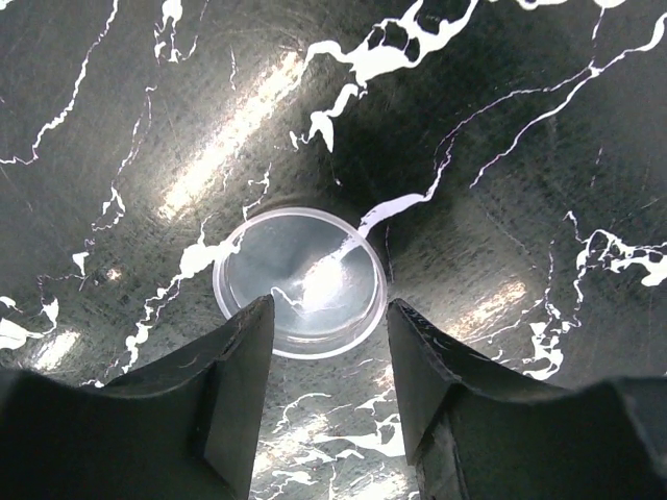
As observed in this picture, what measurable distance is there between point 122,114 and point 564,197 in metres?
0.15

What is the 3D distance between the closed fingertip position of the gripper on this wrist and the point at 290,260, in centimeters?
2.4

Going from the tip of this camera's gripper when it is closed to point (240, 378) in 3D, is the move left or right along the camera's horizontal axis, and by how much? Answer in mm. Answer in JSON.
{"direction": "left", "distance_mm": 21}

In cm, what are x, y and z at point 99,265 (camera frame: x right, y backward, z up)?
(-9.7, -16.6, -0.5)

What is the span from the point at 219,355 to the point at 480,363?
57 mm

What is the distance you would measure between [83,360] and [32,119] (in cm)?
11.2

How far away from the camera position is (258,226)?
0.499ft

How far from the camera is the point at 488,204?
0.14m

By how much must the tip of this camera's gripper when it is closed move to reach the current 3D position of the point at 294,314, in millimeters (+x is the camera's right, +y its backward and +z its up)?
(-15, -19, -6)

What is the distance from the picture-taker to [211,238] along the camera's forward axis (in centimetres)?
15.6

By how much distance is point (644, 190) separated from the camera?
5.32 inches

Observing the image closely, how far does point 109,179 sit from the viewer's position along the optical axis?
149 millimetres

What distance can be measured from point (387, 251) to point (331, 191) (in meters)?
0.03

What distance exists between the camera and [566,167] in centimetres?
13.4

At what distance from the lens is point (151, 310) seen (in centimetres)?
17.5

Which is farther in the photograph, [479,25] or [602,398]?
[479,25]

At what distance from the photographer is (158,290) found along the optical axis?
0.556ft

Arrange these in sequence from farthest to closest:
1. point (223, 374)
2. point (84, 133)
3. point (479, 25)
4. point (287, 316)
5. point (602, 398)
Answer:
point (287, 316), point (84, 133), point (479, 25), point (223, 374), point (602, 398)

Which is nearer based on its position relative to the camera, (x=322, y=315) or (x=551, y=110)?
(x=551, y=110)

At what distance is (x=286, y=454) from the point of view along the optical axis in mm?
211

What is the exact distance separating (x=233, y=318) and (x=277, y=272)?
1.74 inches

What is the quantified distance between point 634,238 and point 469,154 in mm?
68

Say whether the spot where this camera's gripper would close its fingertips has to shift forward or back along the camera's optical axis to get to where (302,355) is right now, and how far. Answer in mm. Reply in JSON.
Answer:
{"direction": "forward", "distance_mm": 26}

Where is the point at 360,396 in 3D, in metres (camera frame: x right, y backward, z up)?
(0.012, -0.188, -0.066)

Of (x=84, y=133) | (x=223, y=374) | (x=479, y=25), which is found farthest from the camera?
(x=84, y=133)

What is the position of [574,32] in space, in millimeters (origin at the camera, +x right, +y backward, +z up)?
(70, -117, 64)

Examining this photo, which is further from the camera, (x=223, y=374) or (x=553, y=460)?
(x=223, y=374)
